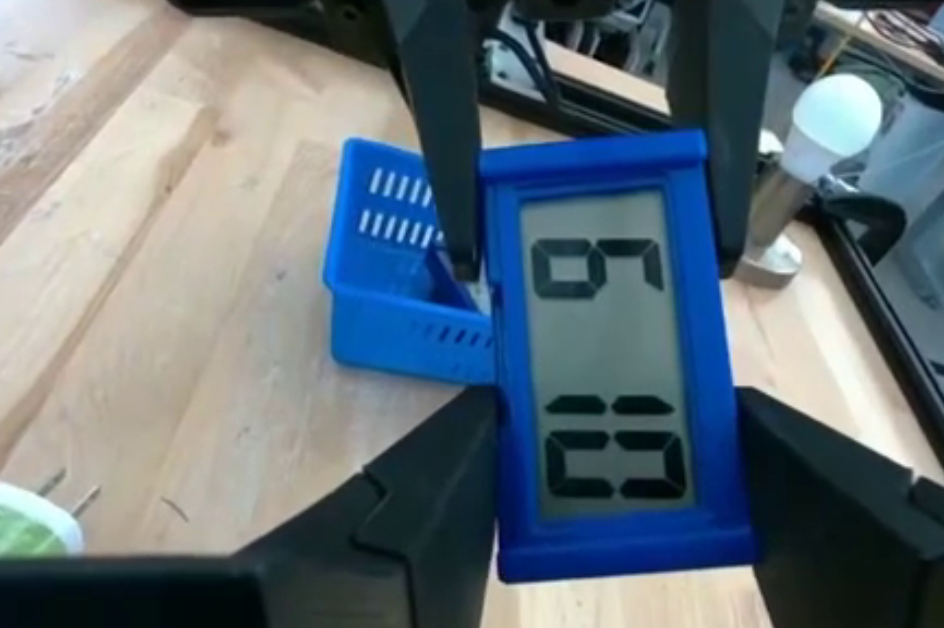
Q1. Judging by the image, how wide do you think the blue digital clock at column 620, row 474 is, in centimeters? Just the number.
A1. 3.3

